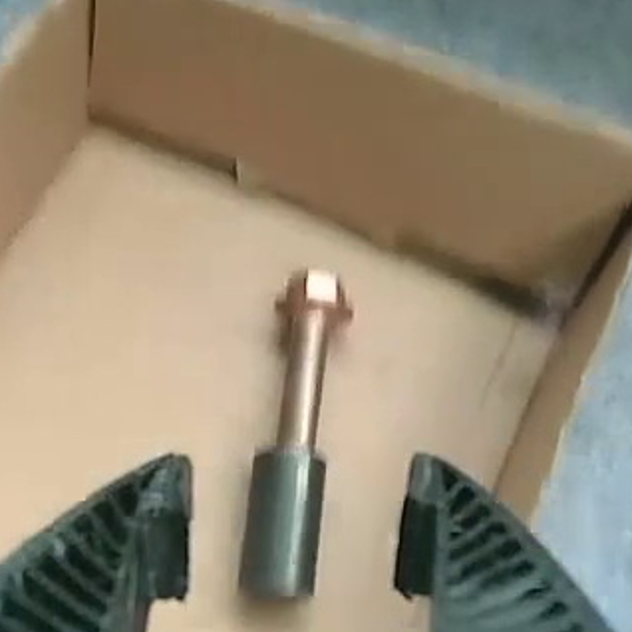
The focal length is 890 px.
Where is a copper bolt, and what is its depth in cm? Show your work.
Position in the image: (313, 305)
Edge pixels: (315, 269), (315, 446)
Size in pixels = 446 − 269 = 177 px
Actual size ≈ 4.4 cm
Distance from the camera = focal length × actual size / size in pixels = 890 × 4.4 / 177 = 22.1 cm
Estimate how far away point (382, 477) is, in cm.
22.5
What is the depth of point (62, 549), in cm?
10.2
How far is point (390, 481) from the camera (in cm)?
22.5
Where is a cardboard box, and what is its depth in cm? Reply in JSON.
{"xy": [48, 318], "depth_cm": 24.2}
